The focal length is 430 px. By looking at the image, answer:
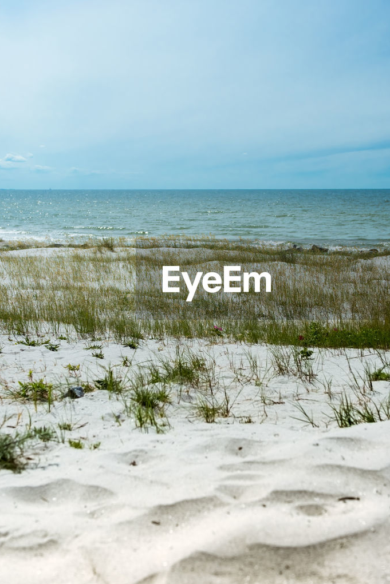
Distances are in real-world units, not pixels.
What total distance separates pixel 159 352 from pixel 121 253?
45.3ft

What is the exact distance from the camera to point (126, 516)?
2.20 meters

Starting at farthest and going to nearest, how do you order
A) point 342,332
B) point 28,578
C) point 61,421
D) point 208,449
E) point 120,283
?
point 120,283
point 342,332
point 61,421
point 208,449
point 28,578

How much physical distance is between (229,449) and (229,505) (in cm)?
62

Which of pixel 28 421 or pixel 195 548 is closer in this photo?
pixel 195 548

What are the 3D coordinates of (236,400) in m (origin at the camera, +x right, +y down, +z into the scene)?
(0.39, 1.02, 4.06)

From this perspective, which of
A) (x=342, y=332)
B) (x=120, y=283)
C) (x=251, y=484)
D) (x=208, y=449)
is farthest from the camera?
(x=120, y=283)

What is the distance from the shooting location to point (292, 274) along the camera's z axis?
12543 mm

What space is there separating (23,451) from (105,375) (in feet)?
6.01

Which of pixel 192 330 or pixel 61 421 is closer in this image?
pixel 61 421

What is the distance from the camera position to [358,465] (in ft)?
7.93

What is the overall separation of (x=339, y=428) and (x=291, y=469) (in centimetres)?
81

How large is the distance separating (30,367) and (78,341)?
55.8 inches

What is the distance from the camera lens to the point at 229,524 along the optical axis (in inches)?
80.5

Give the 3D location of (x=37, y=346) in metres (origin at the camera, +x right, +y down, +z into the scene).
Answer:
(-2.22, 0.77, 6.17)

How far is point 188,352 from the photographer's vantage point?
18.3ft

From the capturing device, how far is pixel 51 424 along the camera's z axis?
347cm

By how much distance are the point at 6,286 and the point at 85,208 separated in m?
71.5

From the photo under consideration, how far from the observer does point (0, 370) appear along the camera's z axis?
16.6 feet

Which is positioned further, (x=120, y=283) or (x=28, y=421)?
(x=120, y=283)

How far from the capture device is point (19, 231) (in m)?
40.0

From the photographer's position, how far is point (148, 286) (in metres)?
11.7

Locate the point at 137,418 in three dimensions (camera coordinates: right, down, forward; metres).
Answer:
(-0.46, 1.01, 3.48)
